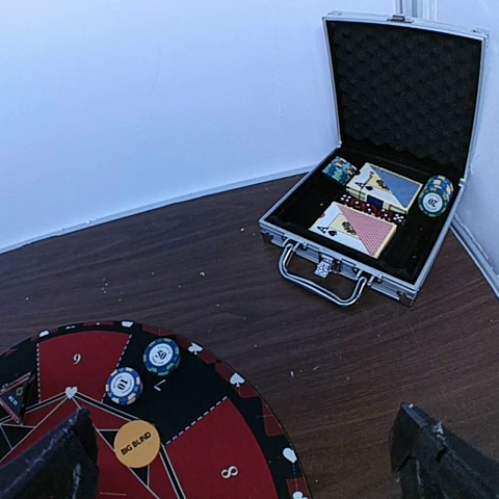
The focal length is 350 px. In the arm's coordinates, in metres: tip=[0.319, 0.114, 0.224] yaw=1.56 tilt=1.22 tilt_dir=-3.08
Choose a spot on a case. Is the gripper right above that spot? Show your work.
Case: at (405, 73)
Spot straight below the gripper: (297, 496)
Gap right in the image ≈ 0.202 m
Gap up in the image ≈ 0.387 m
Image right, in the arm's axes = (cos(yaw), sin(yaw)) = (cos(1.56), sin(1.56)) = (0.011, 1.000)
Image up, in the arm's axes = (-sin(yaw), cos(yaw)) = (-1.000, 0.011)
Move = gap right * image right + gap up * image up = 0.202 * (0.011, 1.000) + 0.387 * (-1.000, 0.011) = (-0.385, 0.206) m
New position = tip + move = (0.319, 0.114) + (-0.385, 0.206) = (-0.066, 0.320) m
Length of the move = sqrt((-0.385)^2 + 0.206^2) = 0.437 m
Lined up (within 0.02 m)? 0.437 >= 0.02, so no
